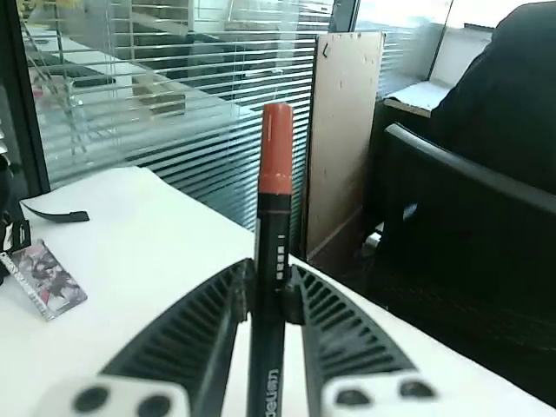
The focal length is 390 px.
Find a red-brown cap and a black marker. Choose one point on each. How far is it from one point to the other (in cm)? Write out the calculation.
Red-brown cap: at (276, 147), depth ≈ 13.1 cm
Black marker: at (271, 253), depth ≈ 13.1 cm
Gap across the image ≈ 3.6 cm
Depth gap = 13.1 - 13.1 = 0.0 cm
Distance = sqrt(gap across the image^2 + depth gap^2) = sqrt(3.6^2 + 0.0^2) = 3.6 cm
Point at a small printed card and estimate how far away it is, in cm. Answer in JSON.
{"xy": [43, 279], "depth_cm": 45.2}
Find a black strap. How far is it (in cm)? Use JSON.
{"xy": [56, 215], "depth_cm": 55.6}
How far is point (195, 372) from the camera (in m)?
0.081
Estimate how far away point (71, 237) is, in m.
0.534
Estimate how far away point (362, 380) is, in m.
0.080
